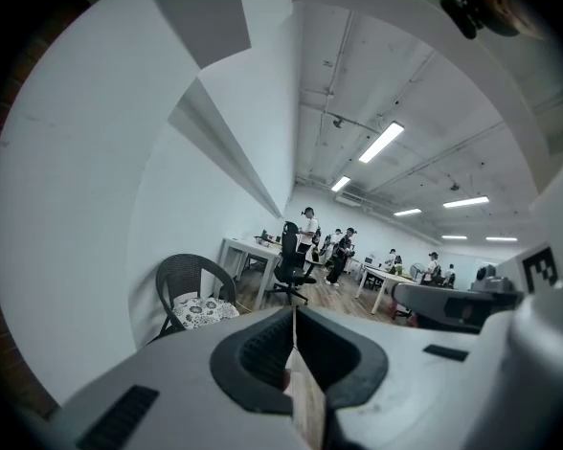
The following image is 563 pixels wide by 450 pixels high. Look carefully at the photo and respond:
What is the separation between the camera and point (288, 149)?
2.72 metres

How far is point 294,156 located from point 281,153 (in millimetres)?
1588

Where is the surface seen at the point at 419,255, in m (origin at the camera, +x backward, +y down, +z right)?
(-4.522, 1.206, 5.816)

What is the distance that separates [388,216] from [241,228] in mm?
5694

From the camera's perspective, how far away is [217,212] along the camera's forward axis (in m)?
1.28

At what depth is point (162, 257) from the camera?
0.73m

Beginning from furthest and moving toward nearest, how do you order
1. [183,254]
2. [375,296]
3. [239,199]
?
[375,296]
[239,199]
[183,254]

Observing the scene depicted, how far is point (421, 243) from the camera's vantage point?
4.56 m

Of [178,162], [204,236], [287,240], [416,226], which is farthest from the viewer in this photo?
[416,226]

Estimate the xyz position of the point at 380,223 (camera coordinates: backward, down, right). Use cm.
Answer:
(-502.3, -9.8, 391.9)

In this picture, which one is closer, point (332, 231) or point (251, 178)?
point (251, 178)

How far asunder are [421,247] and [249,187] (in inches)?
276.79

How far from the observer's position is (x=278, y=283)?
95.67 inches

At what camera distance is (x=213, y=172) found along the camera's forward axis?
104.8cm

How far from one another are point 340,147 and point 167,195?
12.448 ft

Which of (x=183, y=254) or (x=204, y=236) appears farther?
(x=204, y=236)

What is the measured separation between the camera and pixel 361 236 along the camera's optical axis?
16.644 feet

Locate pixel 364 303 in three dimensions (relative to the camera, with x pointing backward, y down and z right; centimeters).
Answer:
(-268.4, 174.6, 184.2)

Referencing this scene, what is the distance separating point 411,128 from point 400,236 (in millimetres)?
4590

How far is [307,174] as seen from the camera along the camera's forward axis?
514.3 cm

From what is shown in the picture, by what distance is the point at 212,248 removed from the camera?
1332mm

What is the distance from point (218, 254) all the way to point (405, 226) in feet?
21.79

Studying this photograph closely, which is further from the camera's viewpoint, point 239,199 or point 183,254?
point 239,199
